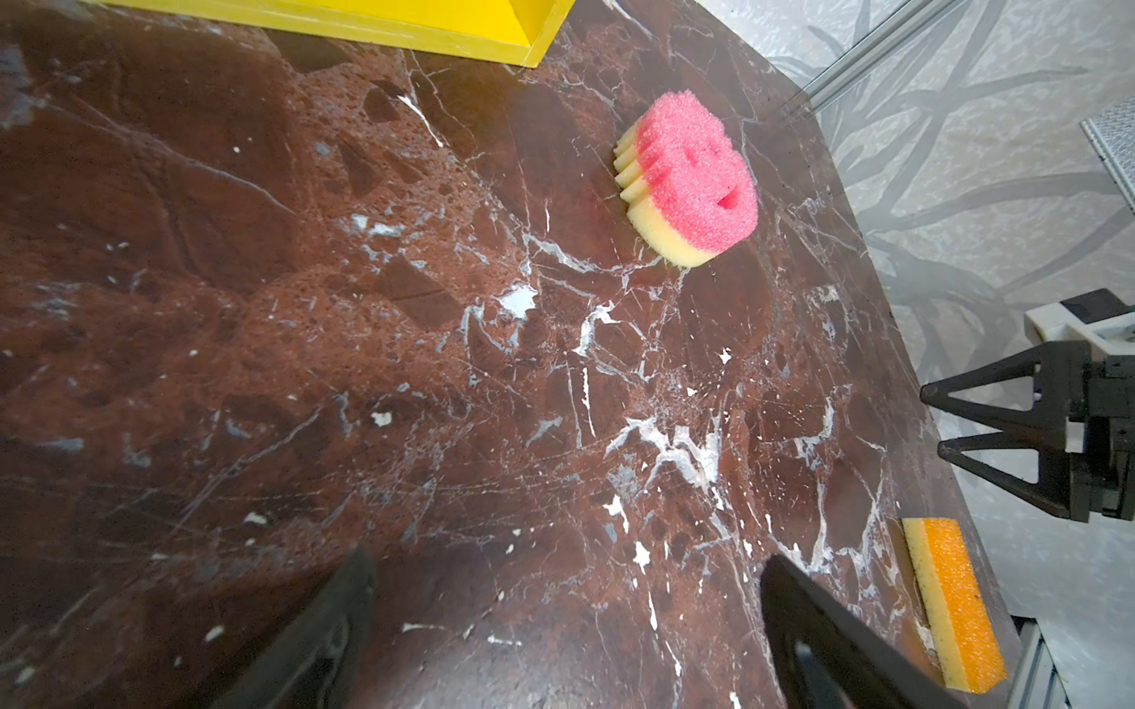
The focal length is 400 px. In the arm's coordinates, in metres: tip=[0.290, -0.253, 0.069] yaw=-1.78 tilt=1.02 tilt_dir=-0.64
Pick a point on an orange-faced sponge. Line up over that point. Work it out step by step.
Orange-faced sponge: pixel (952, 607)
Going straight down, the gripper lands at: (464, 570)
Error right in the picture ≈ 0.412 m
Error up in the picture ≈ -0.039 m
Picture right, in the arm's axes = (cos(yaw), sin(yaw)) = (cos(-1.78), sin(-1.78)) = (-0.208, -0.978)
Picture up, in the arm's axes = (-sin(yaw), cos(yaw)) = (0.978, -0.208)
Move = error right × picture right + error up × picture up = 0.412 × (-0.208, -0.978) + (-0.039) × (0.978, -0.208) = (-0.124, -0.395) m
New position = tip + move = (0.290, -0.253) + (-0.124, -0.395) = (0.166, -0.648) m
Distance to move = √((-0.124)² + (-0.395)²) = 0.414 m
Lined up to begin with (within 0.02 m)? 0.414 ≥ 0.02, so no
